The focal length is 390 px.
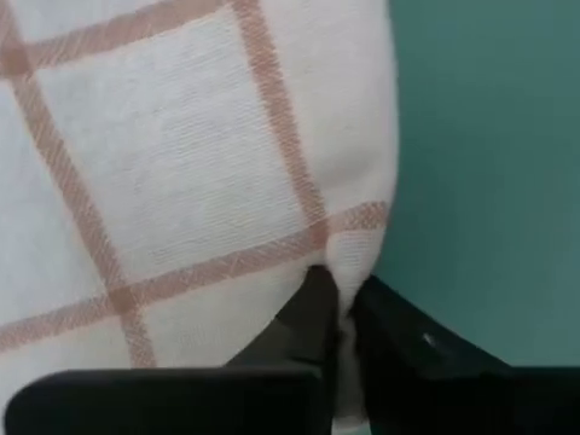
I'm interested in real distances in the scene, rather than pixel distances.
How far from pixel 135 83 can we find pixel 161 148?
0.018 metres

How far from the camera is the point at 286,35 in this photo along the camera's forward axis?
10.2 cm

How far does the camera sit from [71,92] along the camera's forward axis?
0.107m

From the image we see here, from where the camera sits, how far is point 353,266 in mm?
102

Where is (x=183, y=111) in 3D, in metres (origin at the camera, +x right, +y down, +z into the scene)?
(-0.028, -0.028, 0.106)

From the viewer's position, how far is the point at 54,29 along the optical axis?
0.105 metres

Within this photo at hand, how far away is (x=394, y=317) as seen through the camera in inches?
2.94

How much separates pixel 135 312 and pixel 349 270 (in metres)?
0.063

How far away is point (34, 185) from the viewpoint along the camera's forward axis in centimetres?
11.0

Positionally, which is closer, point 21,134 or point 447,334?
point 447,334

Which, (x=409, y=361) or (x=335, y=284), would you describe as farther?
(x=335, y=284)

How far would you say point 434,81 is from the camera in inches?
4.15

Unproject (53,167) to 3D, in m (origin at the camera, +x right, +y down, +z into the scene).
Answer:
(-0.065, -0.014, 0.109)

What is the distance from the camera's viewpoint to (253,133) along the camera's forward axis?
0.105m

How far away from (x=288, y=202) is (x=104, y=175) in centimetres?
5.1

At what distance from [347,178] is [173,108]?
5.0 cm

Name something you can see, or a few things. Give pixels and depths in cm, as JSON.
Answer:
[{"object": "towel", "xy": [157, 157], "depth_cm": 10.7}]
